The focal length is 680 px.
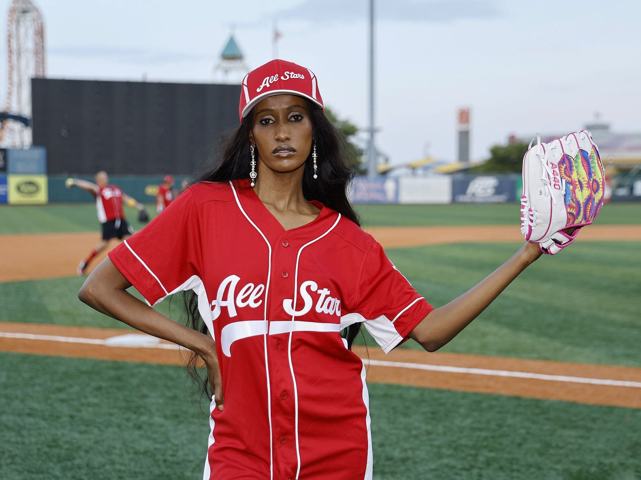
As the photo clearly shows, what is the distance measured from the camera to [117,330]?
23.7 feet

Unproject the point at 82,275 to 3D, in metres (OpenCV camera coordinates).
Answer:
(-4.00, 0.60, 11.33)

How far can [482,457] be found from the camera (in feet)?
13.1

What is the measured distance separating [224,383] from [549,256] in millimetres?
12323

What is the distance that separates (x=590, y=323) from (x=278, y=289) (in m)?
6.56

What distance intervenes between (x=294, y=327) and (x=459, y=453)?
8.21 feet

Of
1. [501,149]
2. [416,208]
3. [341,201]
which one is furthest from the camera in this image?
[501,149]

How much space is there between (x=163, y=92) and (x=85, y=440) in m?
36.5

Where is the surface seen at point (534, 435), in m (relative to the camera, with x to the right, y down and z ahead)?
(1.37, 1.25, 4.36)

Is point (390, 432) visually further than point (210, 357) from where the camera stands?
Yes

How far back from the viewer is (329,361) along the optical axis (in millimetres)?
1994

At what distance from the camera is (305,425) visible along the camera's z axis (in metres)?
1.94

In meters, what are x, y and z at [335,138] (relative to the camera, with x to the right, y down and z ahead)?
(0.05, -0.35, 2.31)

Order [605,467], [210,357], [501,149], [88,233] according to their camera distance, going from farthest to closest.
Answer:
[501,149], [88,233], [605,467], [210,357]

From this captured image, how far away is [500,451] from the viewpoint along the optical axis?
13.4ft

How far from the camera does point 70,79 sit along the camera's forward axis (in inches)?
1464

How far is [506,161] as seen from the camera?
193 ft

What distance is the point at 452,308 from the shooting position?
203cm

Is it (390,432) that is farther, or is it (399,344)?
(390,432)

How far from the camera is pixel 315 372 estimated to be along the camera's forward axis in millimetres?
1962

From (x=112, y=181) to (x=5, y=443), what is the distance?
111 feet

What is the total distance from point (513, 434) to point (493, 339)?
2.56m

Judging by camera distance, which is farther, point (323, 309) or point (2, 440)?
point (2, 440)
